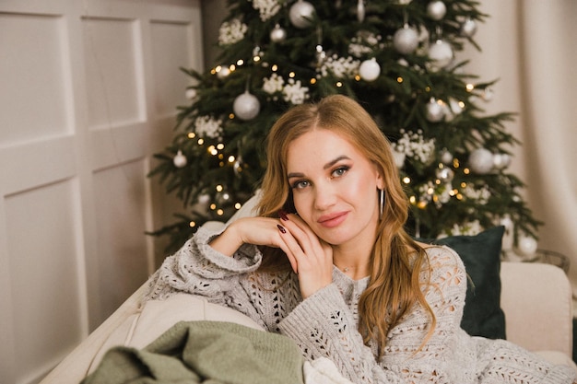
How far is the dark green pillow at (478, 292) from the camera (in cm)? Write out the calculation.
Opposite edges: (494, 226), (494, 339)
Real size ≈ 32.3 cm
Apparent size = 339 - 226 = 113 px
Focal length ≈ 660 px
Depth = focal length · real size / apparent size = 660 · 32.3 / 113 = 188.7 cm
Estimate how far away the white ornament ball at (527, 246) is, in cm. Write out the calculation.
Opposite edges: (527, 236), (527, 258)
Real size ≈ 9.9 cm
Apparent size = 258 - 236 = 22 px
Depth = focal length · real size / apparent size = 660 · 9.9 / 22 = 297.0 cm
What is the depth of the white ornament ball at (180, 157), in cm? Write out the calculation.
Opposite edges: (179, 149), (179, 168)
Real size ≈ 7.8 cm
Apparent size = 168 - 149 = 19 px
Depth = focal length · real size / apparent size = 660 · 7.8 / 19 = 270.9 cm
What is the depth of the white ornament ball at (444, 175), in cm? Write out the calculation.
Opposite edges: (435, 174), (454, 174)
Real size ≈ 7.5 cm
Apparent size = 454 - 435 = 19 px
Depth = focal length · real size / apparent size = 660 · 7.5 / 19 = 260.5 cm
